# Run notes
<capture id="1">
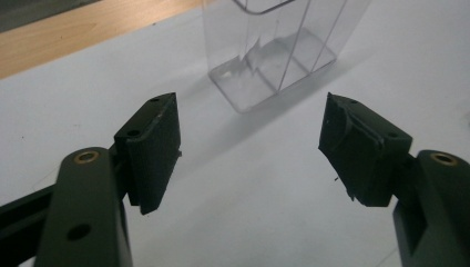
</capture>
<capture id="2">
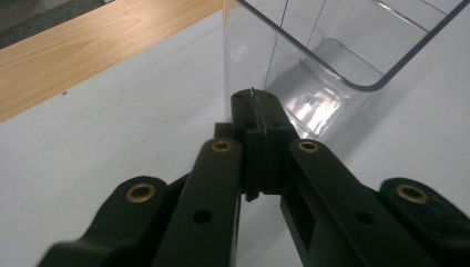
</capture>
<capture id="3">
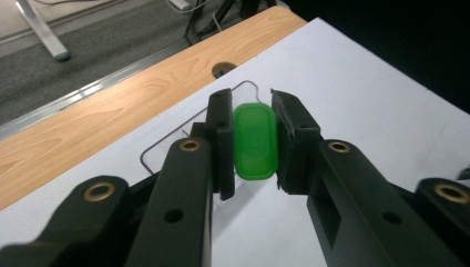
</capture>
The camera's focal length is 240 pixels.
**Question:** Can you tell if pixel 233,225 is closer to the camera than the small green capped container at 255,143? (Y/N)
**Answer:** N.

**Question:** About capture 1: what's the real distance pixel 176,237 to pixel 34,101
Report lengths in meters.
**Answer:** ~0.178 m

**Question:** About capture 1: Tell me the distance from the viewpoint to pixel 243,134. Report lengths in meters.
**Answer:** It's roughly 0.206 m from the lens.

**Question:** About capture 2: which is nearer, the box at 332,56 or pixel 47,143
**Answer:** Pixel 47,143 sits closer.

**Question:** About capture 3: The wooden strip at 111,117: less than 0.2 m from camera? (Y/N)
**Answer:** N.

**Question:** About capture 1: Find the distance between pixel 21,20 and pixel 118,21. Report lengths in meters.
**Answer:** Best guess: 0.128 m.

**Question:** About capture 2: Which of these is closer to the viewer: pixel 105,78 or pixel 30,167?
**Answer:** Pixel 30,167 is the nearer one.

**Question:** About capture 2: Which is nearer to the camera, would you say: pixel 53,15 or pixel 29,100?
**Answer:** Pretty sure it's pixel 29,100.

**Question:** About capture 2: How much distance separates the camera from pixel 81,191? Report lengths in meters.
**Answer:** I'd estimate 0.148 m.

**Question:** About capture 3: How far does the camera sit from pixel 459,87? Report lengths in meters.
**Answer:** Roughly 0.488 m from the viewpoint.

